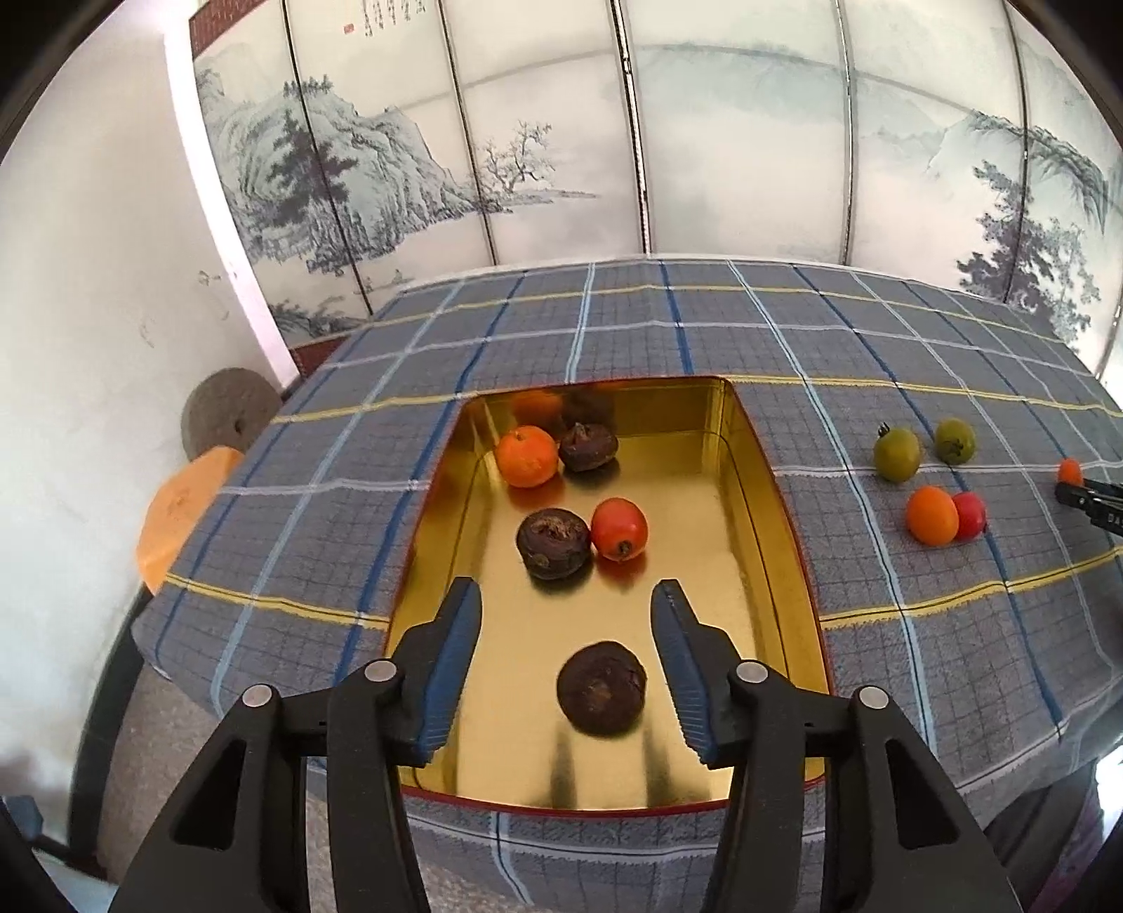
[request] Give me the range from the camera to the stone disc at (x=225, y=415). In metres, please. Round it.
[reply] Roughly 1.20 metres.
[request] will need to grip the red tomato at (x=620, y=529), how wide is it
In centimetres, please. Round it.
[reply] Roughly 3 centimetres.
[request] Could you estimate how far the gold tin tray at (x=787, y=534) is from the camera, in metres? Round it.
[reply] Roughly 0.18 metres.
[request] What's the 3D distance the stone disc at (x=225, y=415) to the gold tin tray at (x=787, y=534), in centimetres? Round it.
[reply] Roughly 169 centimetres.
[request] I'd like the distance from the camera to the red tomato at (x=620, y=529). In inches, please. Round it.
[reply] Roughly 9 inches.
